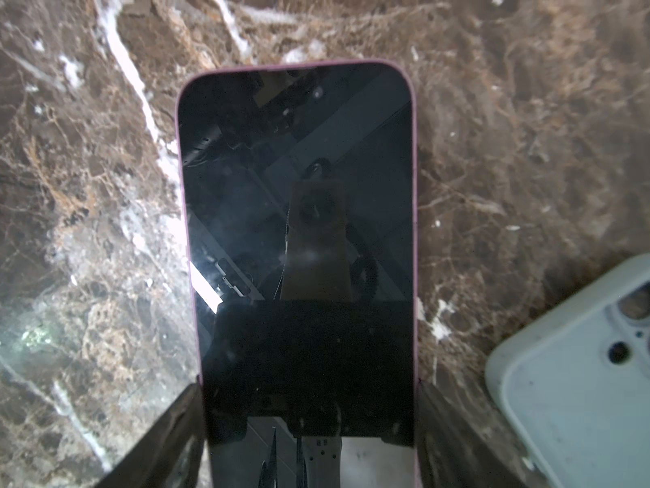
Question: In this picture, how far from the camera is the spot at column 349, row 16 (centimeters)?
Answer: 9.8

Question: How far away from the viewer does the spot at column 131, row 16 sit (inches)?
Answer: 3.9

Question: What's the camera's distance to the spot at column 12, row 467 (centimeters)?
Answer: 10.8

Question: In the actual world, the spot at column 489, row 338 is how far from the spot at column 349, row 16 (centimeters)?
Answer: 12.0

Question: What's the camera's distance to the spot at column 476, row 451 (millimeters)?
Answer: 66

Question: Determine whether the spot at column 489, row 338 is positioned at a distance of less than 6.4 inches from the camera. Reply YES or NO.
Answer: YES

